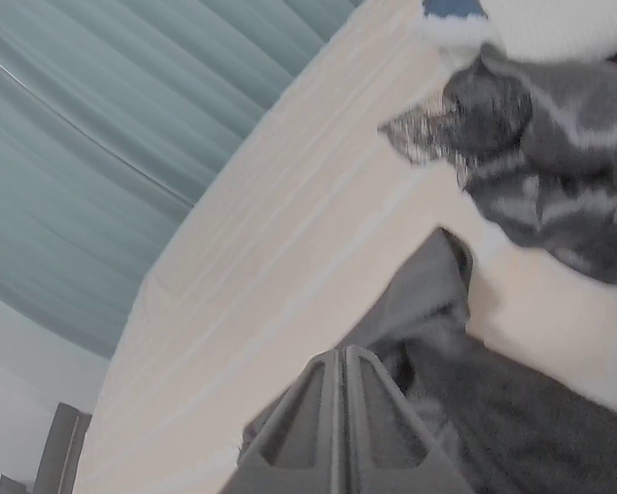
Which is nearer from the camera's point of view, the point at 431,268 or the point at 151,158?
the point at 431,268

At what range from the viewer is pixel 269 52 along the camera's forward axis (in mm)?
1080

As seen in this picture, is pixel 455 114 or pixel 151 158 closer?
pixel 455 114

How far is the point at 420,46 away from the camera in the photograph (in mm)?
263

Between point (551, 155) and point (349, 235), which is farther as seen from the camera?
point (349, 235)

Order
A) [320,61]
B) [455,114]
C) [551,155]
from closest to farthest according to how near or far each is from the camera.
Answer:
[551,155], [455,114], [320,61]

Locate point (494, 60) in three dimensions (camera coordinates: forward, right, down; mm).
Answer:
(83, 68, -66)

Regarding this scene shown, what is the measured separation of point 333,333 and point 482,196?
11.2 centimetres

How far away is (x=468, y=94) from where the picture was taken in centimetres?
8.9

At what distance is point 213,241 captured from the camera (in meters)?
0.542

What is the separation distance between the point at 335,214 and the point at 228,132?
1198 millimetres

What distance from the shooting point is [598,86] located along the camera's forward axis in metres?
0.053

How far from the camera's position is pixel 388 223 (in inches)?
7.18

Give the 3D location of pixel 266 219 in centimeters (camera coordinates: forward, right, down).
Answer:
(36.9, -5.2, -3.3)

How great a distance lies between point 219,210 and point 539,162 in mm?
642

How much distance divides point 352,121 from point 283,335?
0.232 meters

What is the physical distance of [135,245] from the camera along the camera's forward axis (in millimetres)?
1539

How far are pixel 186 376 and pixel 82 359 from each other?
2416 millimetres

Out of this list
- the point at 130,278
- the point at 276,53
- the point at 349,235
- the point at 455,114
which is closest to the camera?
the point at 455,114

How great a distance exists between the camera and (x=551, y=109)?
65mm

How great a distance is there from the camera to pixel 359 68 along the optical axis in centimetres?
38.9

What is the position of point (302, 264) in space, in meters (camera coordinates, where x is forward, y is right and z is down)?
(0.245, -0.005, 0.015)

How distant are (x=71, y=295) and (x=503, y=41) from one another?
7.644ft
